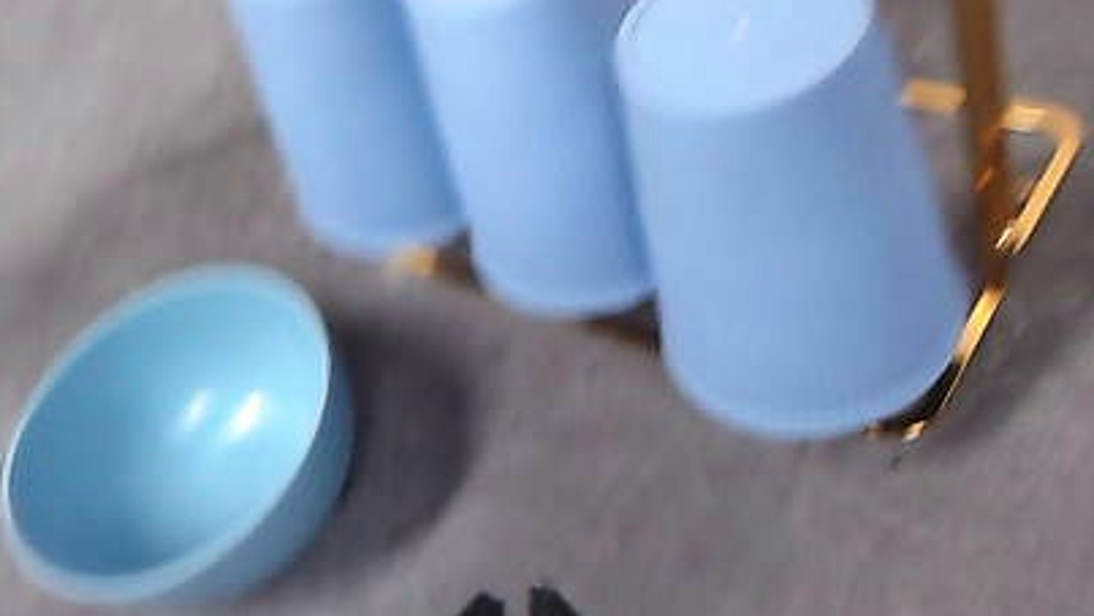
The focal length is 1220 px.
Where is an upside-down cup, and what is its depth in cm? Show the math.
Location: (788, 183)
Edge pixels: (644, 234), (921, 147)
Size in pixels = √((921 - 644)² + (234 - 147)²) = 290 px
Physical size ≈ 6.7 cm
Distance = focal length × physical size / size in pixels = 1220 × 6.7 / 290 = 28.2 cm
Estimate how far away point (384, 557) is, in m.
0.401
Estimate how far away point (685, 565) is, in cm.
35.9
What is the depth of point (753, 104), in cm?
25.2
